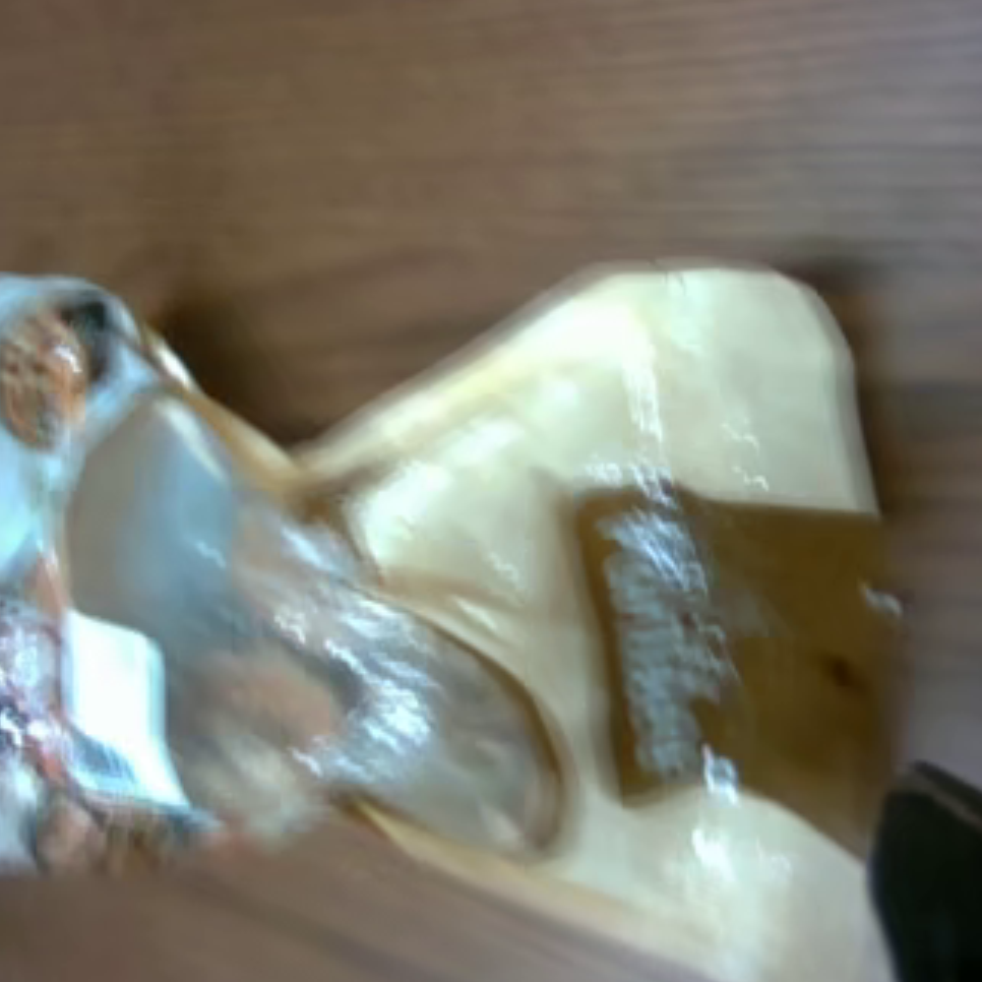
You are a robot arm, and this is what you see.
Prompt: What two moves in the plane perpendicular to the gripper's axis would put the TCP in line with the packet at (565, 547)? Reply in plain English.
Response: The gripper should go 2.8 cm to the right and 2.8 cm down.

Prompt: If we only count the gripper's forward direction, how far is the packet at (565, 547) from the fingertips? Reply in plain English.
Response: Something like 9.8 cm.

